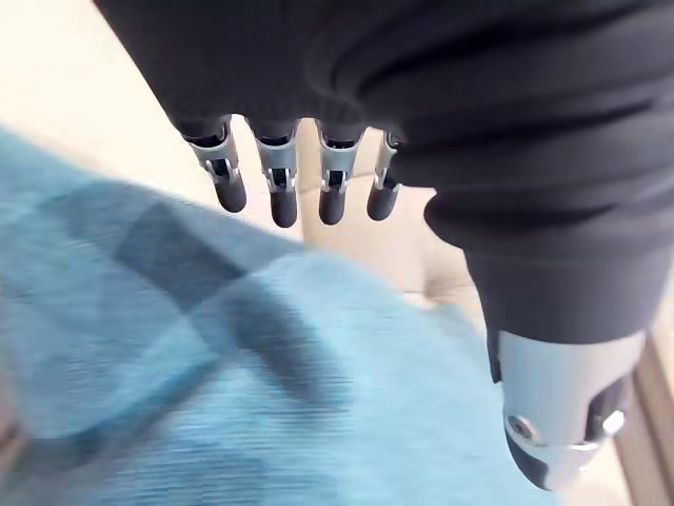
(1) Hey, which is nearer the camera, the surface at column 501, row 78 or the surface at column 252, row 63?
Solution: The surface at column 501, row 78.
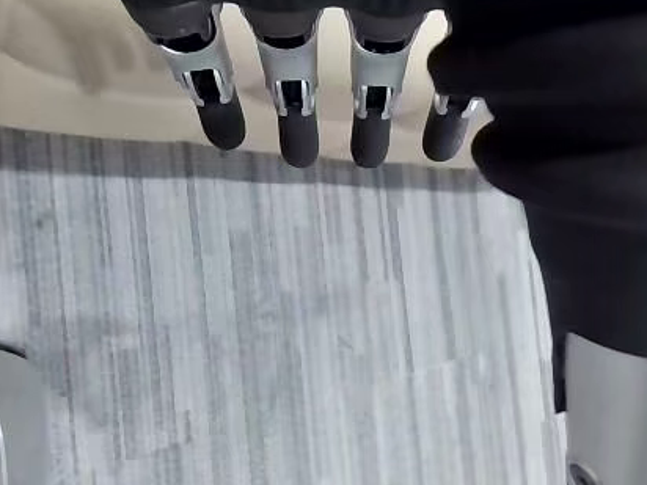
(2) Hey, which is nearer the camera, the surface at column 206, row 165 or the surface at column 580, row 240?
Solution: The surface at column 580, row 240.
